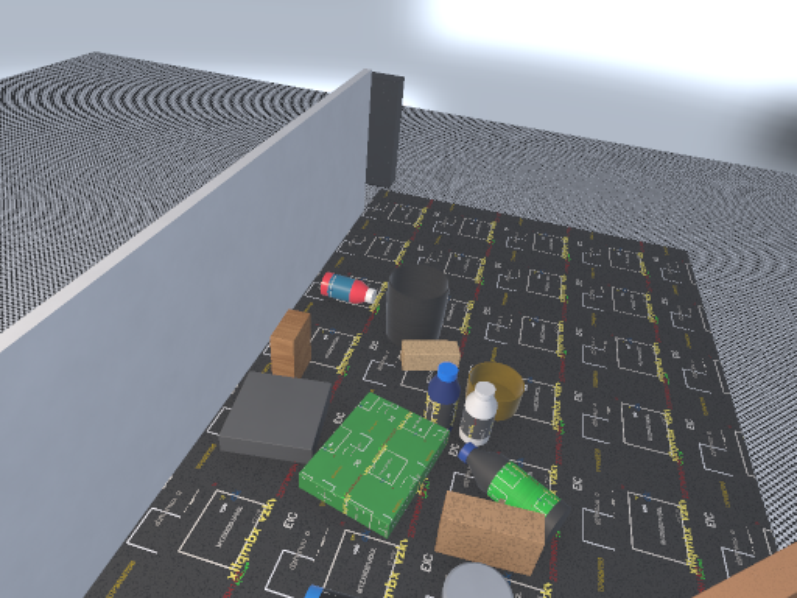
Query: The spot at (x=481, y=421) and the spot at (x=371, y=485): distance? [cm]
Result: 19cm
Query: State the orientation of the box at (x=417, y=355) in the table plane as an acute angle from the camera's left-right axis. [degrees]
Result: 5°
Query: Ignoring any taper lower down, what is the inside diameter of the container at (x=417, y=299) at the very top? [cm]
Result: 11cm
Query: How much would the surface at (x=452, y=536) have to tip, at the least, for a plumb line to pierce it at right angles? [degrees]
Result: 90°
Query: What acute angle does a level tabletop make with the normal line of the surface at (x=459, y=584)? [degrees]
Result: 90°
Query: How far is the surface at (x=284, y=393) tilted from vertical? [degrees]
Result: 90°
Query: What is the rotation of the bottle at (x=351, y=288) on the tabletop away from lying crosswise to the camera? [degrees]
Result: 19°
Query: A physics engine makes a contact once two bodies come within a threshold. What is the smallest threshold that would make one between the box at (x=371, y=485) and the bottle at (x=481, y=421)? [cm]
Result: 3cm
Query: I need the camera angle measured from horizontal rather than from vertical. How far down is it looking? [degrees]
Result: 36°
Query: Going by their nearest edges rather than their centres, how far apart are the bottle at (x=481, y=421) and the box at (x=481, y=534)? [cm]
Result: 15cm
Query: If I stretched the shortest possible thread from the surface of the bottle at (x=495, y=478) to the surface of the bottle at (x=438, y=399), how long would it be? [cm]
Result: 5cm
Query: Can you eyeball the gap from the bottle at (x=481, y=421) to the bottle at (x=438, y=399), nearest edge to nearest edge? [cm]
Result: 1cm
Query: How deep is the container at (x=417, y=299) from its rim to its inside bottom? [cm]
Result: 12cm
